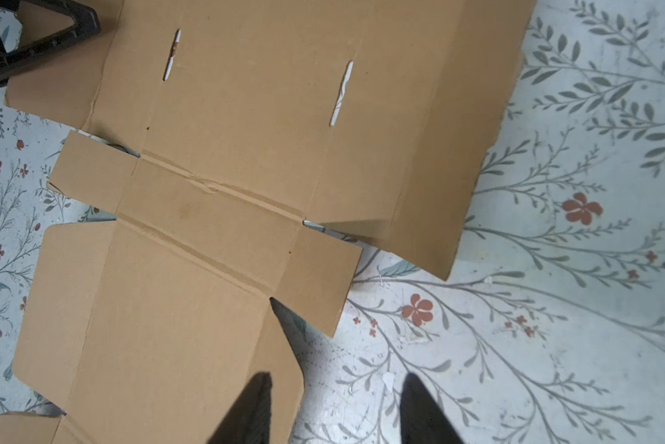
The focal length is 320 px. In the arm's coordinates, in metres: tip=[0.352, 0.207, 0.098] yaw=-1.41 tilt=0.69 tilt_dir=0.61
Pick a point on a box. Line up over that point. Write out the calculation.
Box: pixel (151, 329)
Spot straight below the gripper: (386, 328)
Offset right in the picture ≈ -0.171 m
Offset up in the picture ≈ -0.011 m
Picture right, in the arm's axes = (cos(yaw), sin(yaw)) = (cos(-1.41), sin(-1.41)) = (0.160, -0.987)
Picture up, in the arm's axes = (-sin(yaw), cos(yaw)) = (0.987, 0.160)
Move = offset right × picture right + offset up × picture up = -0.171 × (0.160, -0.987) + (-0.011) × (0.987, 0.160) = (-0.038, 0.167) m
New position = tip + move = (0.352, 0.207) + (-0.038, 0.167) = (0.314, 0.374) m
Distance to move = √((-0.038)² + 0.167²) = 0.171 m
Lined up before the move (within 0.02 m)? 0.171 ≥ 0.02, so no
